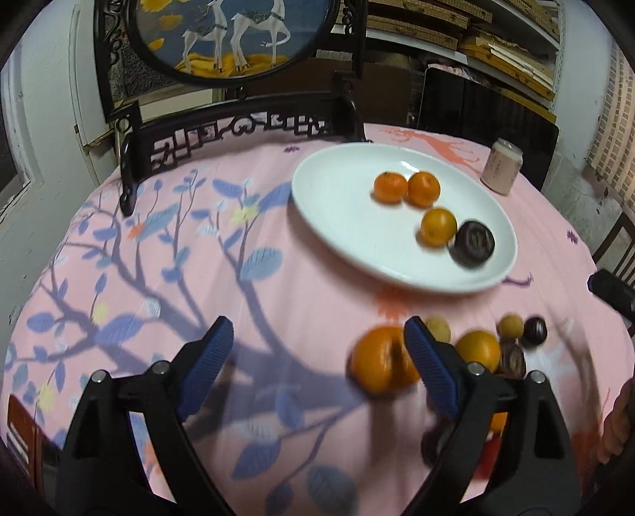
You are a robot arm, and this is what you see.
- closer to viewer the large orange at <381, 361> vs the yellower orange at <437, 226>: the large orange
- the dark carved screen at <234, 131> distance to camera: 322 mm
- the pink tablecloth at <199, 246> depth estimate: 209 mm
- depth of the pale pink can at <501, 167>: 309 mm
